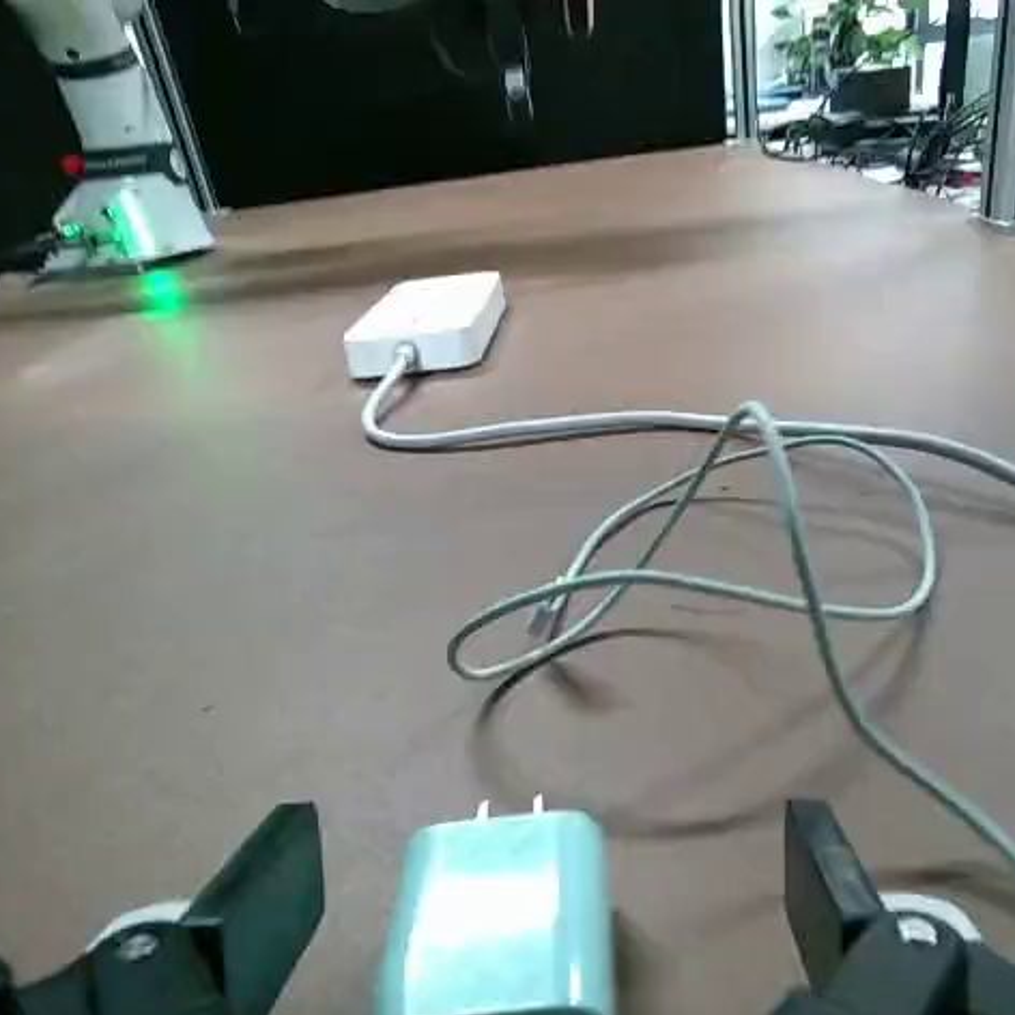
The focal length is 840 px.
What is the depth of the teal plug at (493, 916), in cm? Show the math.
Real size ≈ 4.1 cm
Edges: (392, 916), (609, 916)
Size in pixels = 609 − 392 = 217 px
Distance from the camera = focal length × real size / size in pixels = 840 × 4.1 / 217 = 15.9 cm
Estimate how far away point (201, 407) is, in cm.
53.6
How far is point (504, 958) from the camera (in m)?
0.146
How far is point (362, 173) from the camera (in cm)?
159.2
